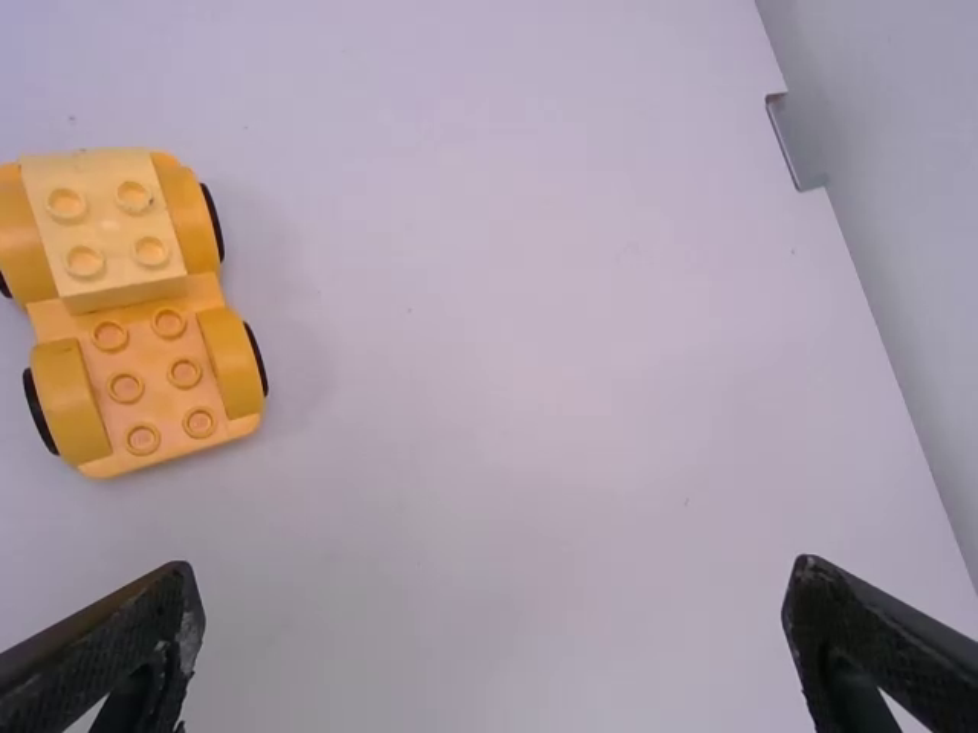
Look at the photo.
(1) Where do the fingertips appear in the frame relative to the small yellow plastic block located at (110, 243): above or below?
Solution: below
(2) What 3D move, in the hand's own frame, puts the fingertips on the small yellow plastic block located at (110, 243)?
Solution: 10.5 centimeters left, 3.4 centimeters up, 9.0 centimeters forward
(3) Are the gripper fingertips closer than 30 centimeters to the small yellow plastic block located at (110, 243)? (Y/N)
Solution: Y
